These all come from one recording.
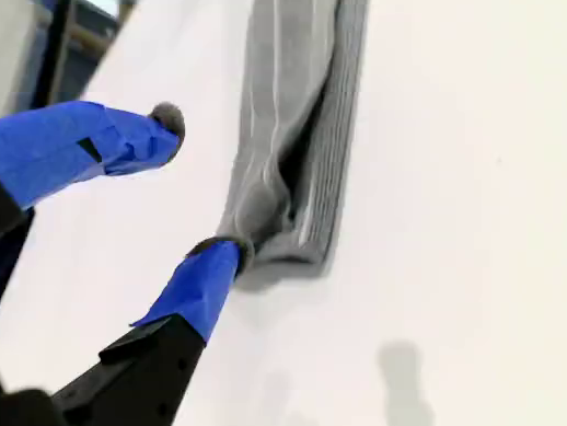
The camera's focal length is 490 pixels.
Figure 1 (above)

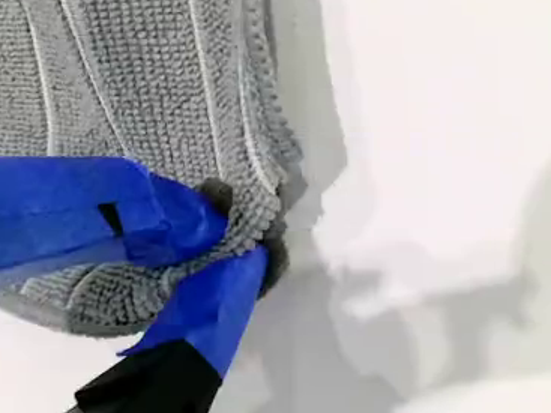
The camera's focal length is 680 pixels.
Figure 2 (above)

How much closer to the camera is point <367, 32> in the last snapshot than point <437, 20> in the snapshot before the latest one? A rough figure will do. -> 3 inches.
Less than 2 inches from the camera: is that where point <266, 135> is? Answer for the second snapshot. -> No.
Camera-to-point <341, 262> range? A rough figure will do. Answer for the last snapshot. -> 6 inches.
